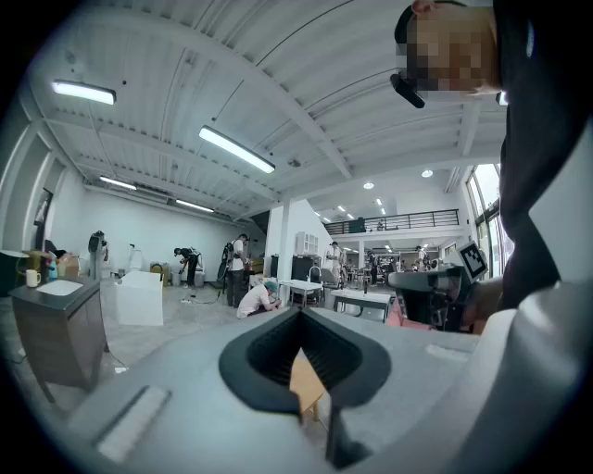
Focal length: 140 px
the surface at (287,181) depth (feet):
9.5
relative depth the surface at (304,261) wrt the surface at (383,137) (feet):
4.8
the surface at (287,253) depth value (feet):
9.9
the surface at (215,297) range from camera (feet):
10.6
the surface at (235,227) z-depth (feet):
18.1
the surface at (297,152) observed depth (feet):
6.6
